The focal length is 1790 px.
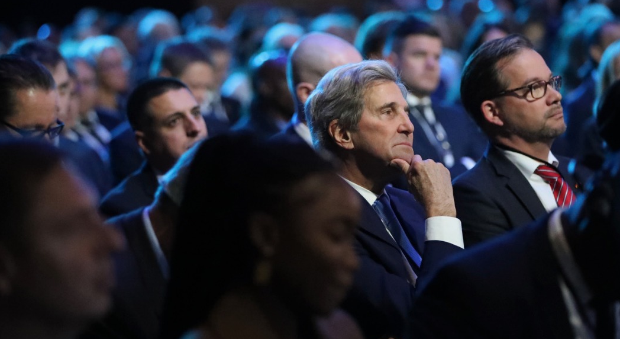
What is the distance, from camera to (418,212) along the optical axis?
751cm

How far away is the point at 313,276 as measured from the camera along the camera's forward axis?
400 centimetres

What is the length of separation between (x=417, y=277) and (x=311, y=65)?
128 inches

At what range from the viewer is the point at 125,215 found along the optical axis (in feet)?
21.3

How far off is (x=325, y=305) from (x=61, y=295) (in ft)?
2.25

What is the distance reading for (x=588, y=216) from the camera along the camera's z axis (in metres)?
4.20

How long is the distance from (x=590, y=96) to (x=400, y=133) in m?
5.19

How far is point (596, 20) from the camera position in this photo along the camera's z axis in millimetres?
14625

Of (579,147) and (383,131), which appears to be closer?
(383,131)

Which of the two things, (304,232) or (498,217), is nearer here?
(304,232)

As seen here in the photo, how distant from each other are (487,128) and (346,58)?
2131 mm

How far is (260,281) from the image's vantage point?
3994 millimetres

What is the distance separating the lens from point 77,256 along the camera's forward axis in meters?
3.66

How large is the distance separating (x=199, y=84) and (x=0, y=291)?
30.9 ft

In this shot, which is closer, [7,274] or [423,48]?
[7,274]

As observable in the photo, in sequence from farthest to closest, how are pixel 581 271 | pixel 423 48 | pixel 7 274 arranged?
pixel 423 48
pixel 581 271
pixel 7 274

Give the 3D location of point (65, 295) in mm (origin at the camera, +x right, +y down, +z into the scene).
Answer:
(-494, 254, 3611)

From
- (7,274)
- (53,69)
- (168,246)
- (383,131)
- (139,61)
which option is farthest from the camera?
(139,61)

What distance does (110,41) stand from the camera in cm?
1647

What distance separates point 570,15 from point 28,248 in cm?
1761

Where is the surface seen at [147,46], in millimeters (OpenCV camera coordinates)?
(-1924, -1449, 21099)

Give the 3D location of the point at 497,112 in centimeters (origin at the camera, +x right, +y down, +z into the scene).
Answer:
(83, -25, 793)

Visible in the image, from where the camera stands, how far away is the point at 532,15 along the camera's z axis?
19.3m
